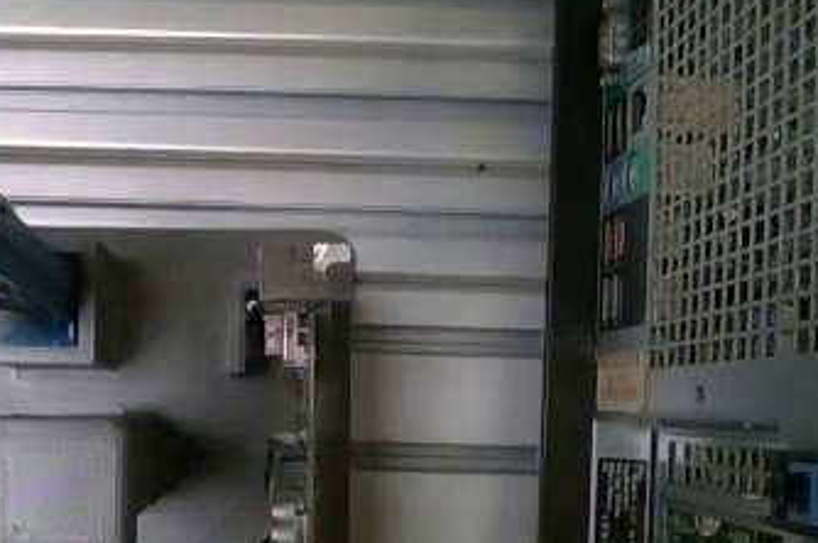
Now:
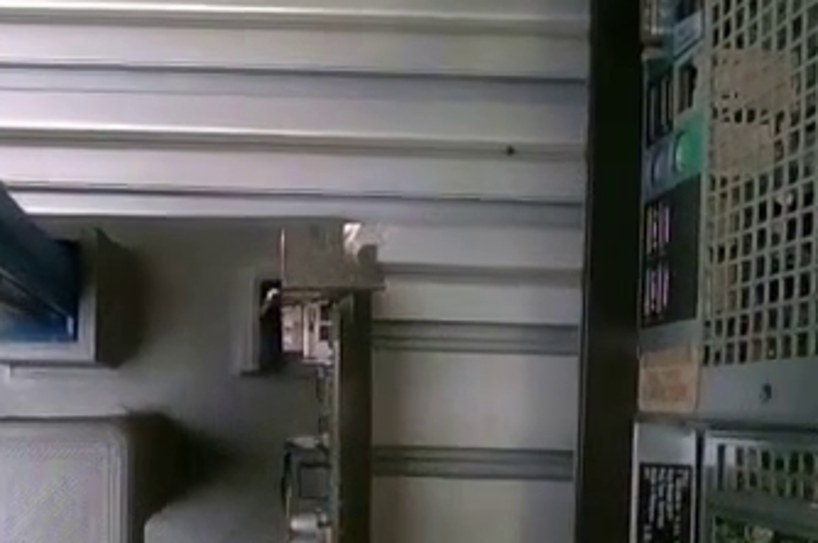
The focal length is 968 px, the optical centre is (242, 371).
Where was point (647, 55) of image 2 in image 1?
[605, 80]
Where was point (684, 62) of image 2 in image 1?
[636, 88]
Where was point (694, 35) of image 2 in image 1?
[644, 64]
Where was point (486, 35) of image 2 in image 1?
[458, 59]
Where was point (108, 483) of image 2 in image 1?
[105, 471]
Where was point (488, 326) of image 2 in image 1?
[460, 331]
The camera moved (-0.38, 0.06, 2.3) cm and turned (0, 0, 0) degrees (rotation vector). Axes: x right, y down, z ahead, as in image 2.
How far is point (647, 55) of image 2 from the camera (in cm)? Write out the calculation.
Same point in image 1: (605, 80)
Lens distortion: small
Corrected for the turn = (605, 80) rotated by (0, 0, 0) degrees = (605, 80)
Disparity in x = 605 - 647 = -42 px
Pixels from centre = 605 - 242 = 363 px
Depth = (focal length × move right - pixels from centre × move ahead) / disparity = (968 × (-0.38) - 363 × 2.3) / (-42) = (-367.84 - 834.9) / (-42) = -1202.74 / (-42) = 28.6 cm
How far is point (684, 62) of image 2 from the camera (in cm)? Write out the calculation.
Same point in image 1: (636, 88)
Lens distortion: small
Corrected for the turn = (636, 88) rotated by (0, 0, 0) degrees = (636, 88)
Disparity in x = 636 - 684 = -48 px
Pixels from centre = 636 - 242 = 394 px
Depth = (focal length × move right - pixels from centre × move ahead) / disparity = (968 × (-0.38) - 394 × 2.3) / (-48) = (-367.84 - 906.2) / (-48) = -1274.04 / (-48) = 26.5 cm
